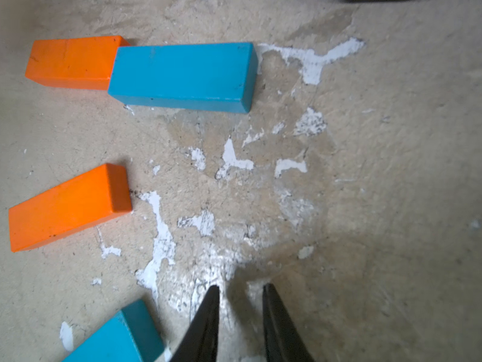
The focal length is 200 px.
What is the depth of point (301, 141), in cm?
10.3
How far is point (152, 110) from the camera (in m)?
0.133
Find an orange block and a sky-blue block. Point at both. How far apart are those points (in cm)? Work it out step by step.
Orange block: at (88, 200), depth ~ 12.1 cm
Sky-blue block: at (202, 77), depth ~ 10.7 cm
Difference in the image plane ~ 9.4 cm
Depth difference = 12.1 - 10.7 = 1.4 cm
Distance = sqrt(difference in the image plane**2 + depth difference**2) = sqrt(9.4**2 + 1.4**2) = 9.5 cm
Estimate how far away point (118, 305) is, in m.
0.122
